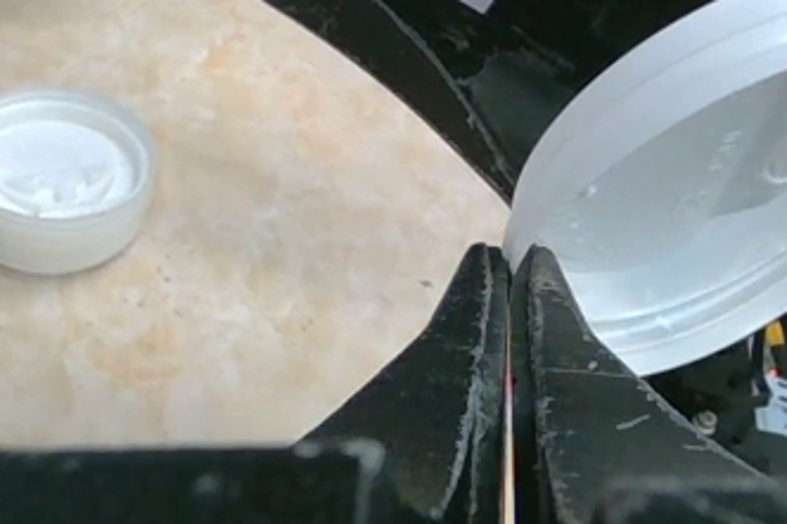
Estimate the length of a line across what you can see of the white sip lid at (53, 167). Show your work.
True size ≈ 9.4 cm
Edge pixels: (53, 91), (53, 273)
Size in pixels = 273 - 91 = 182 px
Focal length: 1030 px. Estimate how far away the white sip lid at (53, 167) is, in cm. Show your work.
Distance = focal length × true size / size in pixels = 1030 × 9.4 / 182 = 53.2 cm
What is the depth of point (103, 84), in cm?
61.0
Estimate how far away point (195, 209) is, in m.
0.563
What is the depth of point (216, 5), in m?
0.706
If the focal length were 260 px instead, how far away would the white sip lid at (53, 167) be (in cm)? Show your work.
Distance = focal length × true size / size in pixels = 260 × 9.4 / 182 = 13.4 cm
